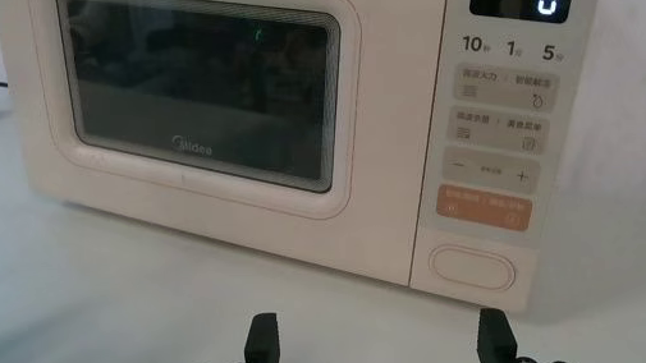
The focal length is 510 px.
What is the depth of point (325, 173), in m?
0.354
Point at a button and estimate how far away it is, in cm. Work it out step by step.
Location: (462, 265)
Endpoints: (430, 259), (514, 276)
Apparent size = √((514 - 430)² + (276 - 259)²) = 86 px
True size ≈ 5.6 cm
Depth = focal length × true size / apparent size = 510 × 5.6 / 86 = 33.2 cm
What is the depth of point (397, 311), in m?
0.355
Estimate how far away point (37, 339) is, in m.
0.308
